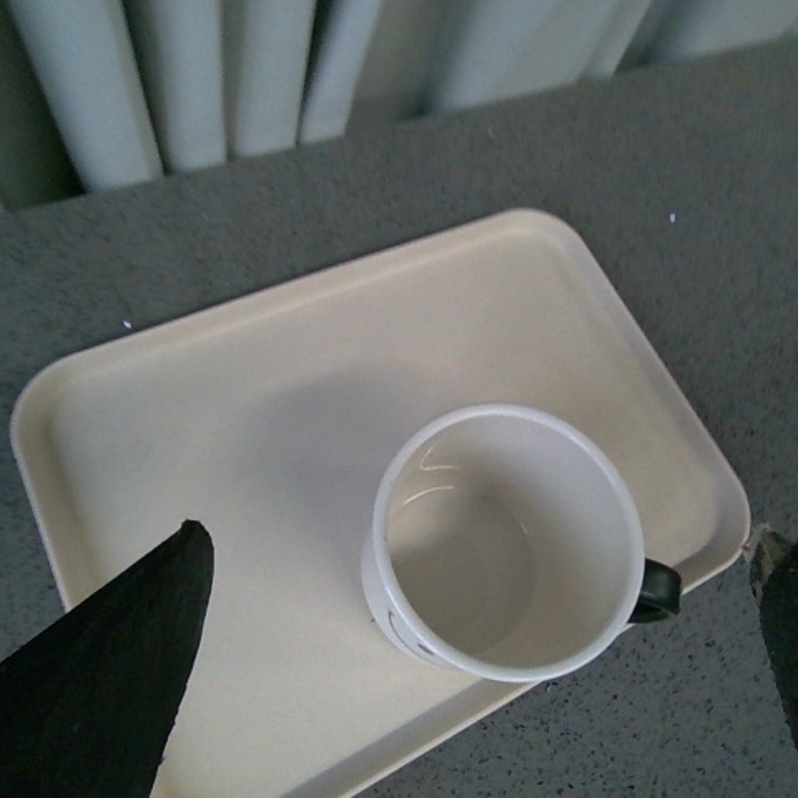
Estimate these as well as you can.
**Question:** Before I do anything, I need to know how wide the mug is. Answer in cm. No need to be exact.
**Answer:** 11 cm

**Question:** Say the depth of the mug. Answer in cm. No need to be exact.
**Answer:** 30 cm

